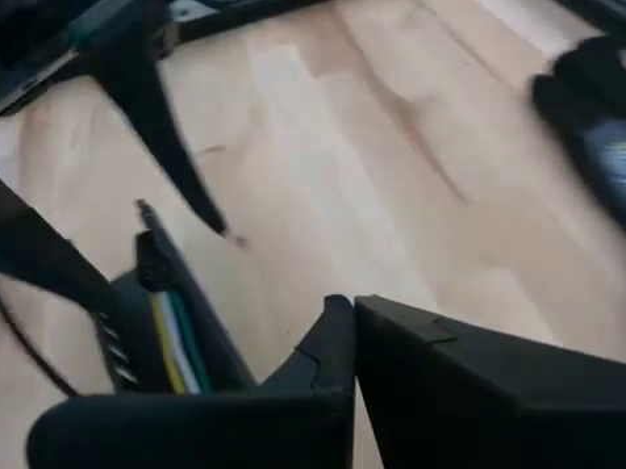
(1) Between the surface at 555,167 and the surface at 172,351, what's the distance in cm?
Solution: 25.3 cm.
(2) depth check: the surface at 612,296 vs the surface at 71,50, which is farther
Solution: The surface at 612,296.
(3) Find which of the surface at 172,351 and the surface at 274,41 lies farther from the camera.
Solution: The surface at 274,41.
(4) How much is the distance from the surface at 612,296 to the surface at 347,330 in cm?
Solution: 19.8 cm.
(5) The surface at 347,330 vs the surface at 555,167, which is nearer the lens?
Solution: The surface at 347,330.
(6) Need depth of the surface at 613,195 from the camera. I need it in cm.
Solution: 24.0 cm.
